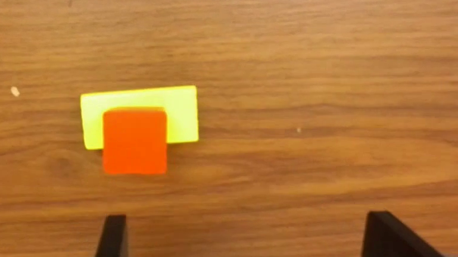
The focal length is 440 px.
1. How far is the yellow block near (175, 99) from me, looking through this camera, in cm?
~22.5cm
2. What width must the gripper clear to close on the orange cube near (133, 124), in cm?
~3.0cm
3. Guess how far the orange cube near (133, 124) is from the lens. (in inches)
~8.0in
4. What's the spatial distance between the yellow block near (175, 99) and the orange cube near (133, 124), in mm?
~33mm
